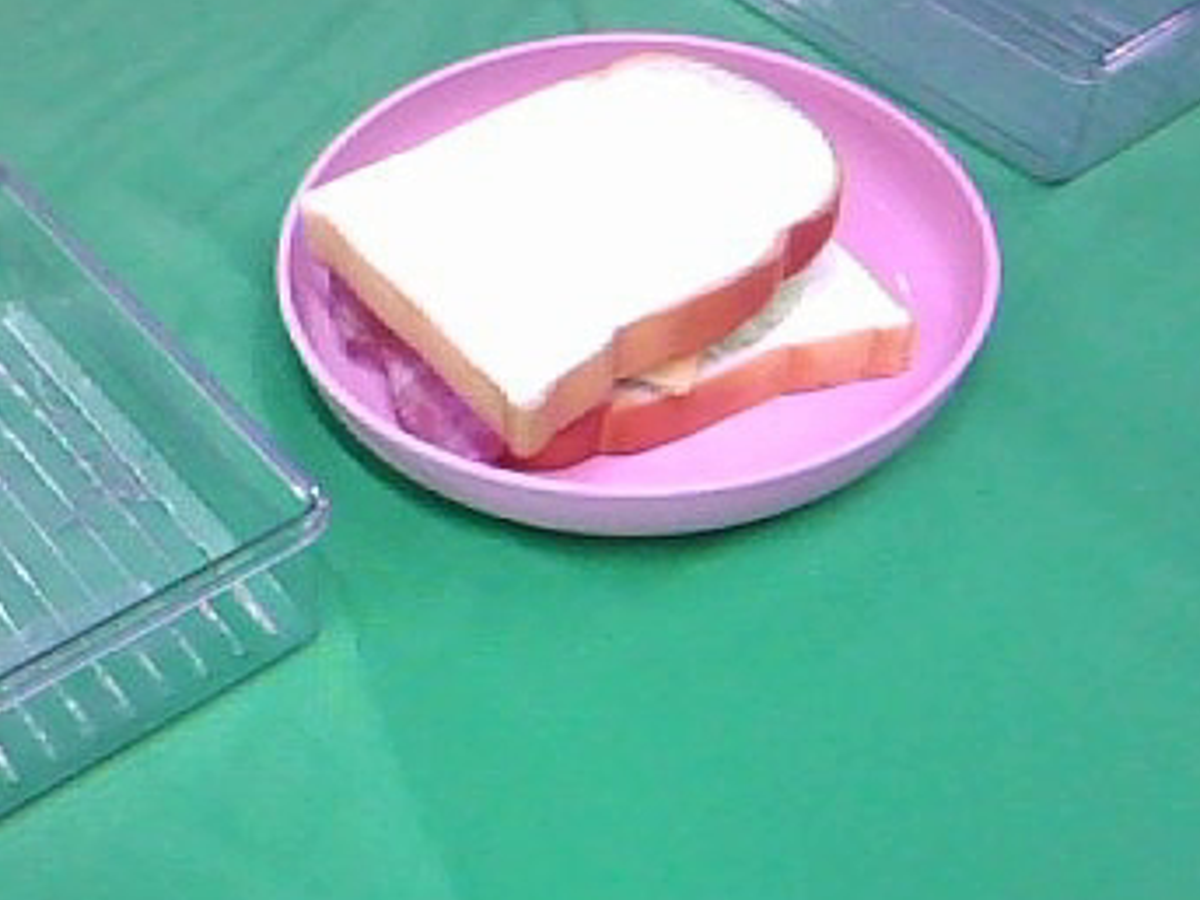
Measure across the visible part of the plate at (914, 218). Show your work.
Actual size ≈ 20.9 cm
Edge pixels: (278, 283), (998, 283)
Size in pixels = 998 − 278 = 720 px
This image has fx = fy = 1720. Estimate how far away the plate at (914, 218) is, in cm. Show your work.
Distance from the camera = focal length × actual size ÷ size in pixels = 1720 × 20.9 ÷ 720 = 49.9 cm
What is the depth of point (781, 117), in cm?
52.1
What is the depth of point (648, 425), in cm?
48.8
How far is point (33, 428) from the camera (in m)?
0.515
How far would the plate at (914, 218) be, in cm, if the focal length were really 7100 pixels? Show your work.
Distance from the camera = focal length × actual size ÷ size in pixels = 7100 × 20.9 ÷ 720 = 206.1 cm
